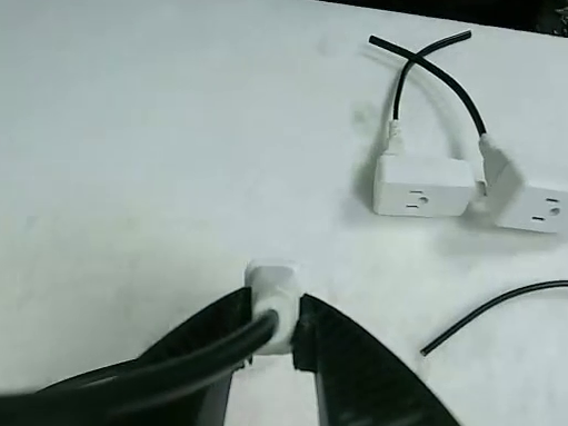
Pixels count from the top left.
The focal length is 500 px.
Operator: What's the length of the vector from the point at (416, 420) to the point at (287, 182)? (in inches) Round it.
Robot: 9 inches.
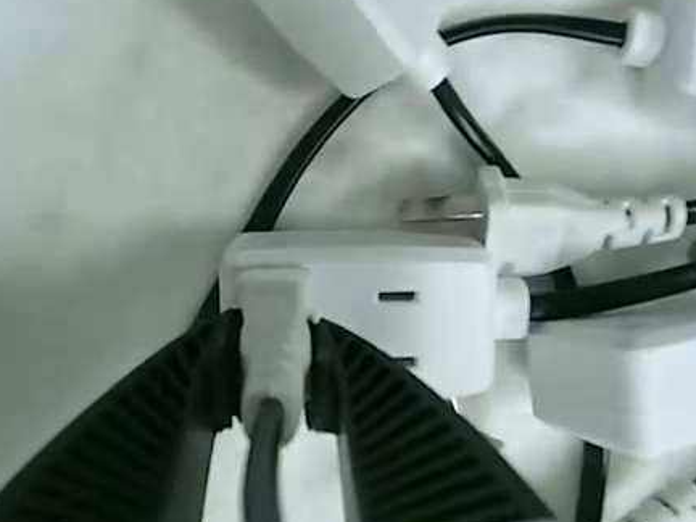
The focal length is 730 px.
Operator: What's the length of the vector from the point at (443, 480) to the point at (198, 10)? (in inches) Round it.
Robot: 4 inches.
